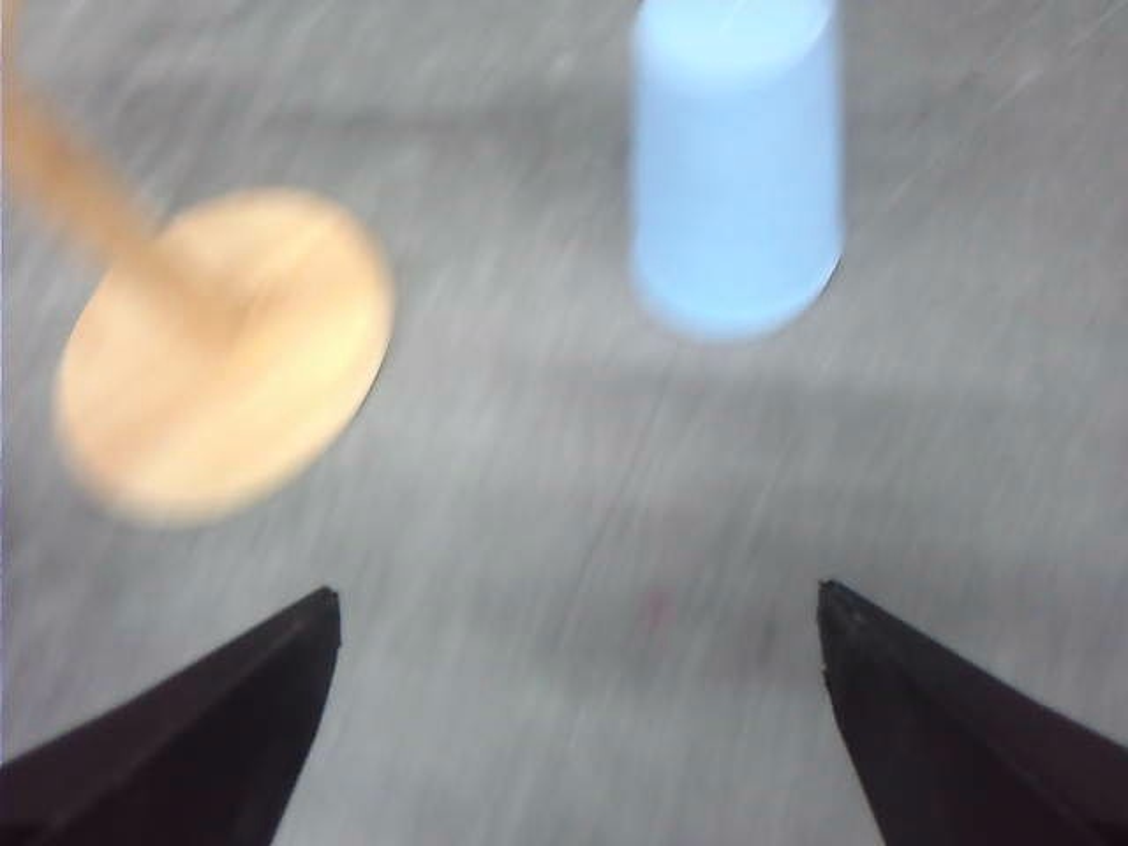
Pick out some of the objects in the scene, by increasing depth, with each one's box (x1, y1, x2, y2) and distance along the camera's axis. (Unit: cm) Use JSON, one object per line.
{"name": "blue cup", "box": [631, 0, 844, 340], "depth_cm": 25.5}
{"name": "round wooden paddle", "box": [4, 53, 393, 523], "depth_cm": 33.6}

